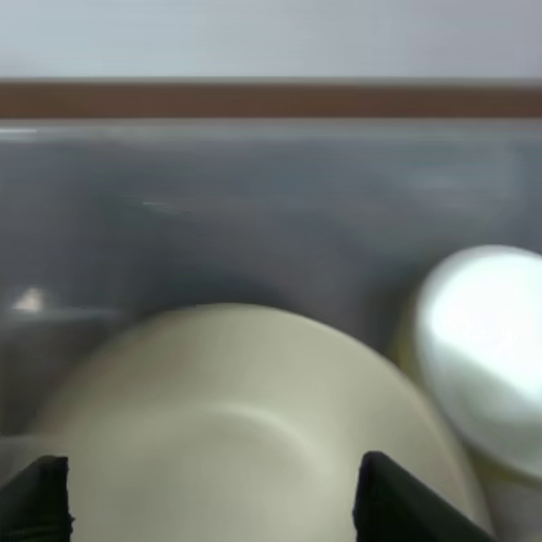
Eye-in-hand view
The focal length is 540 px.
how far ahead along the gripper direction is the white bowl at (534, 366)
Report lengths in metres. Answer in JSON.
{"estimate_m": 0.15}
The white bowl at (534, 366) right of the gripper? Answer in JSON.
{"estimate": true}
